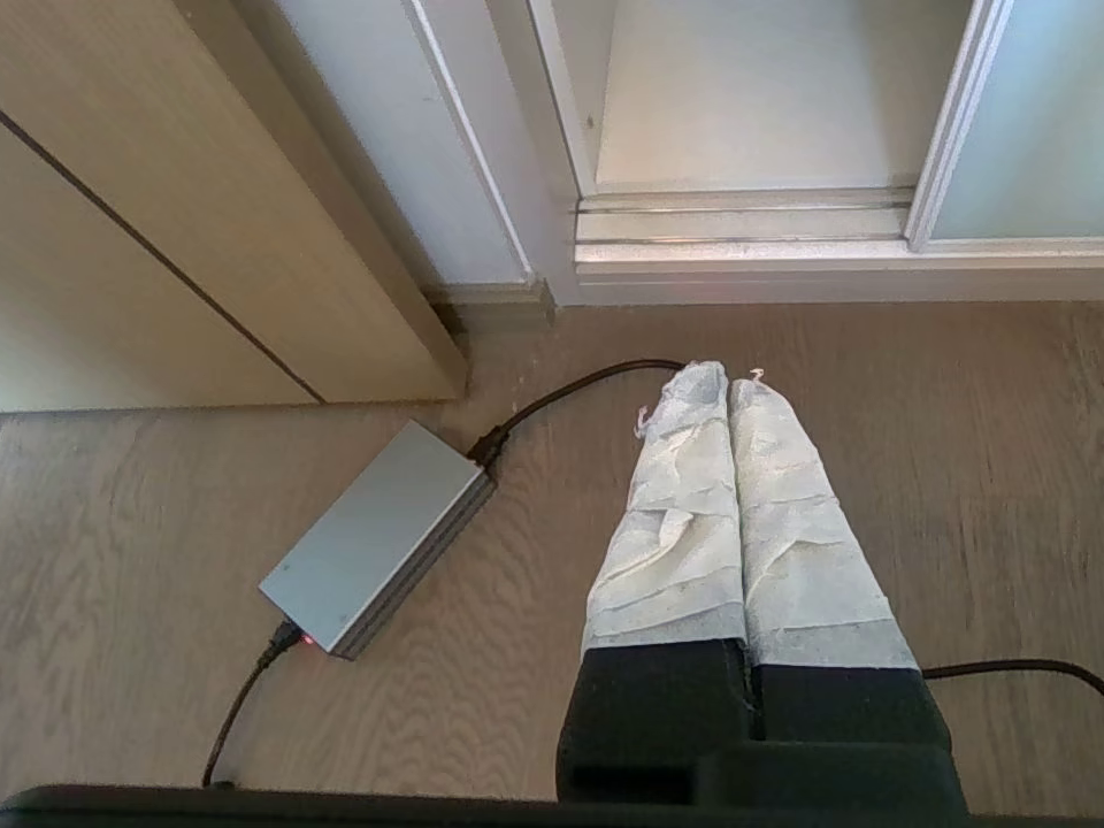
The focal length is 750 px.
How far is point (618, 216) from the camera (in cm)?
82.1
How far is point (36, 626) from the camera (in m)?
0.746
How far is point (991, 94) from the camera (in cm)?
59.7
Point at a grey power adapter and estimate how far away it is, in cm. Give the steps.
Position in the image: (365, 553)
Opposite edges: (301, 628), (456, 452)
Size in pixels = √((456 - 301)² + (628 - 452)²) = 235 px
Actual size ≈ 20.5 cm
Depth = focal length · actual size / size in pixels = 750 · 20.5 / 235 = 65.4 cm
